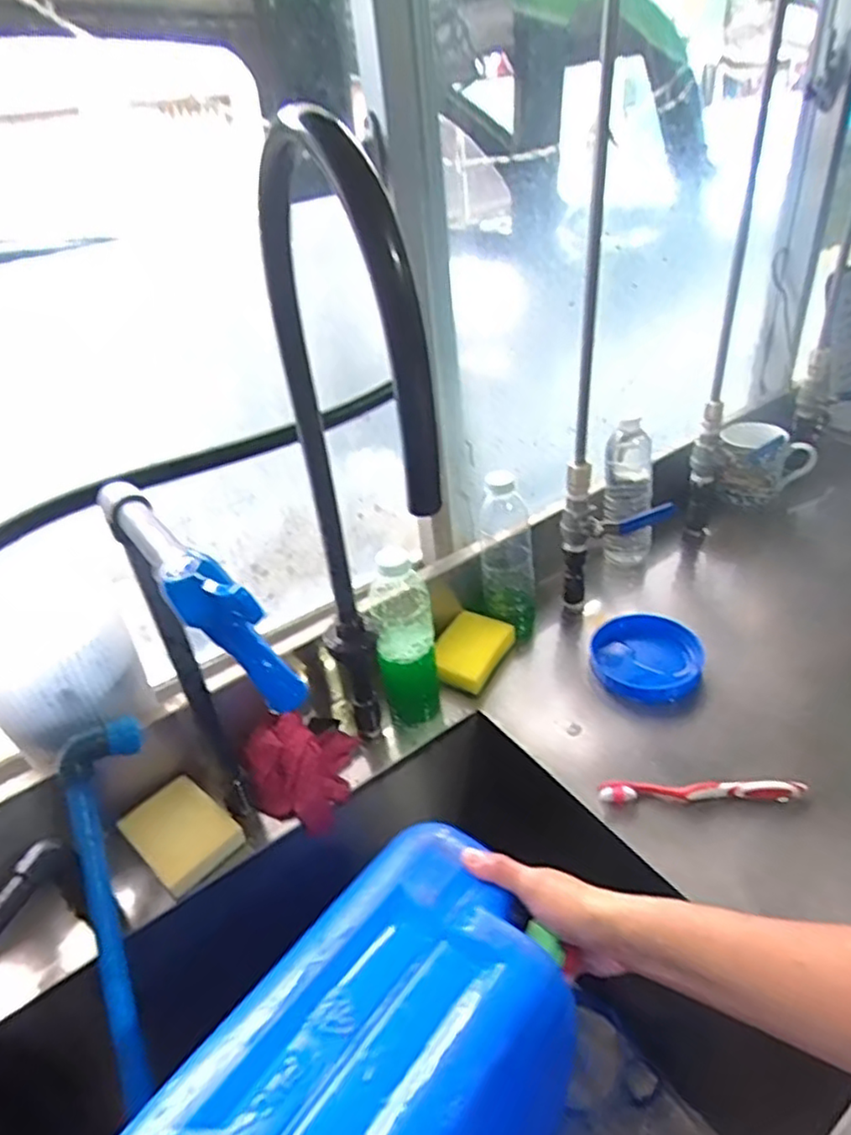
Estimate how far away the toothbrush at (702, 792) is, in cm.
61.8
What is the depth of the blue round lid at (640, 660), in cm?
76.2
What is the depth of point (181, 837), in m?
0.615
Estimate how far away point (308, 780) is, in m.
0.632
